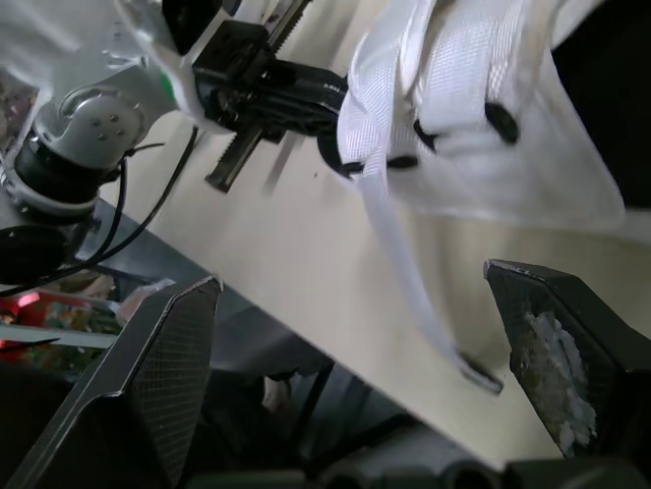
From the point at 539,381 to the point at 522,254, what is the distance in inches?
3.25

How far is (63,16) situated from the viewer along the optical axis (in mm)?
223

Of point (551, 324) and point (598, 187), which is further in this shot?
point (598, 187)

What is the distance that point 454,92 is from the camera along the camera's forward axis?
0.361 ft

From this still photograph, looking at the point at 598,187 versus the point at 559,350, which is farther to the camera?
the point at 598,187

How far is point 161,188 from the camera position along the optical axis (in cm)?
37.1

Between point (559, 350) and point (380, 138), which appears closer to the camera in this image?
point (559, 350)

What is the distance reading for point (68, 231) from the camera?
0.308m

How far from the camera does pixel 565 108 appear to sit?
97mm

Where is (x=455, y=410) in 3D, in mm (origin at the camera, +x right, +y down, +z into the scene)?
(49, 62, 151)

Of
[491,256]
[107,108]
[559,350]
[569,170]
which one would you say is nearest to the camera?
[559,350]

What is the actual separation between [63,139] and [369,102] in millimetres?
216

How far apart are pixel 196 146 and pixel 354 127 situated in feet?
0.805

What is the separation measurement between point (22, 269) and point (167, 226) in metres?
0.106

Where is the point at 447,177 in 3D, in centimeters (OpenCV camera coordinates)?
(4.2, -2.4, 13.8)

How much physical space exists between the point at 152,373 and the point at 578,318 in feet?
0.236

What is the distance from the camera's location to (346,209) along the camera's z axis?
8.62 inches

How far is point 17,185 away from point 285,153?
0.183 m

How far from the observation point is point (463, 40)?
10.7cm

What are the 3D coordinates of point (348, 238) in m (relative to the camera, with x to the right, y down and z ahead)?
(0.011, -0.004, 0.213)

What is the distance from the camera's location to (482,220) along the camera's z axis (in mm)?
165

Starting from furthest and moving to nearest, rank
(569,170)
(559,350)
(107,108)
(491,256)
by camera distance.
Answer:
(107,108), (491,256), (569,170), (559,350)

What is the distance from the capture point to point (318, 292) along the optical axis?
0.217 m
